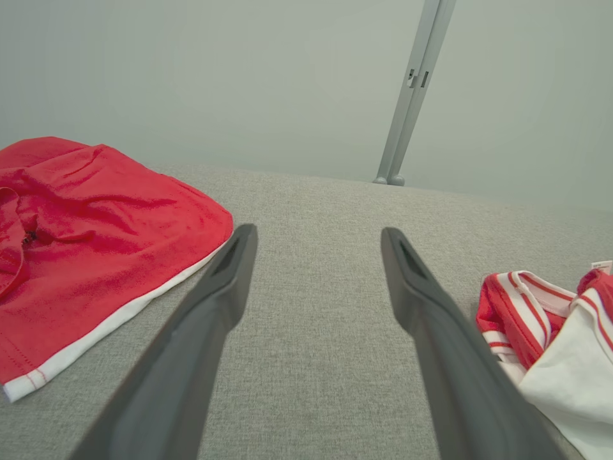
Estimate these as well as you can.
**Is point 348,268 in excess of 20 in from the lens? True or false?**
False

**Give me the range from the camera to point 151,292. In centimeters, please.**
22.3 cm

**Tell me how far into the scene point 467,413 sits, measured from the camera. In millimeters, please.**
56 mm

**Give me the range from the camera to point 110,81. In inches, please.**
23.8 in

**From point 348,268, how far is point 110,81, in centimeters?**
63.1 cm

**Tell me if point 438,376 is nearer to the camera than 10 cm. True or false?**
True

